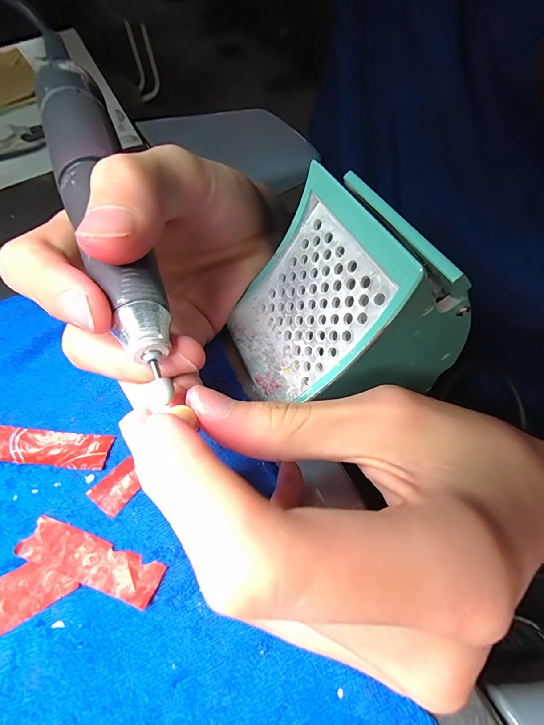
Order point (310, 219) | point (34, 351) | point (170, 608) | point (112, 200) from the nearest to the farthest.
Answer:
point (112, 200) < point (170, 608) < point (310, 219) < point (34, 351)

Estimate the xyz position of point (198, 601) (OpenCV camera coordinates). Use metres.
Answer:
(-0.027, 0.089, 0.125)

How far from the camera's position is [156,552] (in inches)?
5.34

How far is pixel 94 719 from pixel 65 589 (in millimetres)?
42

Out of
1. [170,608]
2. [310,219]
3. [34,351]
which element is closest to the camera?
[170,608]

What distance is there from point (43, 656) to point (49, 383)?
4.64 inches

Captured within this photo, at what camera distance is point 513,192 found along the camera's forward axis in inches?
7.09

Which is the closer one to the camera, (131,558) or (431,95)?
(131,558)

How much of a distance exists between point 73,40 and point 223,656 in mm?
685

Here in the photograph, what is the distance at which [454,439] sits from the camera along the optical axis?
0.10m

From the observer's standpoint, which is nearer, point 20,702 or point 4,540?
point 20,702

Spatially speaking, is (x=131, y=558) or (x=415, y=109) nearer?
(x=131, y=558)

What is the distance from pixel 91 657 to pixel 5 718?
0.096 ft

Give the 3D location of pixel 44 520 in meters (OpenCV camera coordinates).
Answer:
(-0.094, 0.066, 0.144)

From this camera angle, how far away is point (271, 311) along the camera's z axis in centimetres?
18.2

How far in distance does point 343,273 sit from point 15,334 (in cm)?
18.6

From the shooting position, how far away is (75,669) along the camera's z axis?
0.12m

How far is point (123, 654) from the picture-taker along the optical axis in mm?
119

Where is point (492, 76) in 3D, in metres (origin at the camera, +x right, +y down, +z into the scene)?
(0.108, -0.139, 0.172)

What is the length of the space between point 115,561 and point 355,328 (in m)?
0.13

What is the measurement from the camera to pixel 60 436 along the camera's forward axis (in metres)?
0.16

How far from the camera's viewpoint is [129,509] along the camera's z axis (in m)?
0.14

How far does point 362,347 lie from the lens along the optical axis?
13.6 centimetres
